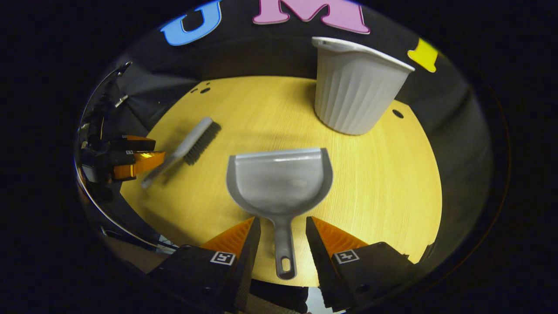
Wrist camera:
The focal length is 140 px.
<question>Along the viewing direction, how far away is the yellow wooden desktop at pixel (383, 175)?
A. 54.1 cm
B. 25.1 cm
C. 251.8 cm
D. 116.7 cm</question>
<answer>B. 25.1 cm</answer>
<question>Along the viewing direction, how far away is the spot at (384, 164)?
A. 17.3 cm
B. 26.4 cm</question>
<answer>B. 26.4 cm</answer>
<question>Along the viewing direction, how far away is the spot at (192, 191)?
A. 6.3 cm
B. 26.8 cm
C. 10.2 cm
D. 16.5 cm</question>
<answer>B. 26.8 cm</answer>
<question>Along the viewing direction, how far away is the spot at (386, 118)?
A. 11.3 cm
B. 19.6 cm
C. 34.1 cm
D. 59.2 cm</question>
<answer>C. 34.1 cm</answer>
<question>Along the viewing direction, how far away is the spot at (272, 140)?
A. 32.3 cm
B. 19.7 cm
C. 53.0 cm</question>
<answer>A. 32.3 cm</answer>
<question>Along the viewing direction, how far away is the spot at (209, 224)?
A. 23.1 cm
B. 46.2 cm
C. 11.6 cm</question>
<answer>A. 23.1 cm</answer>
